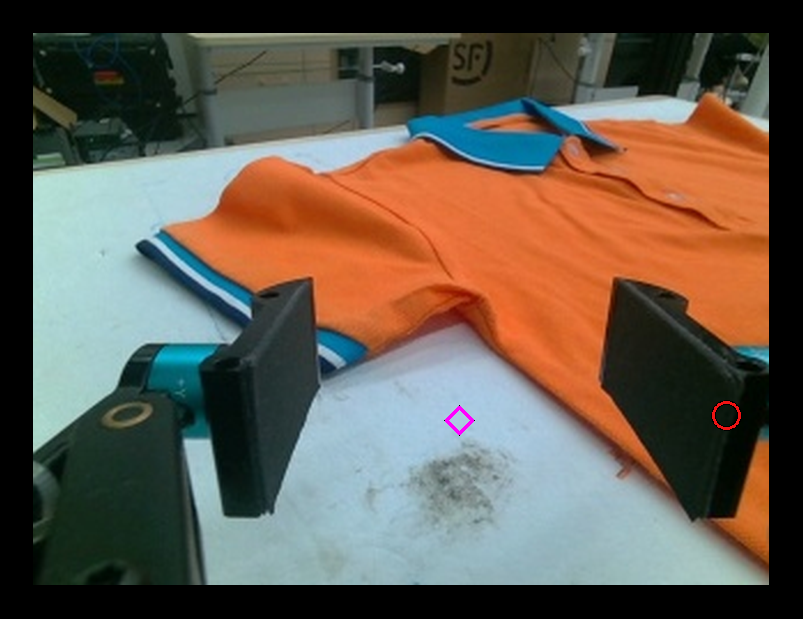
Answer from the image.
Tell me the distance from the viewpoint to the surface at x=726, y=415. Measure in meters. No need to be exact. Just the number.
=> 0.07
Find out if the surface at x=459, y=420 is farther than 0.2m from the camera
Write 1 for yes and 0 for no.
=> 0
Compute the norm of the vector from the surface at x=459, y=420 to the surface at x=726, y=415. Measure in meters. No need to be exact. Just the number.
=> 0.11
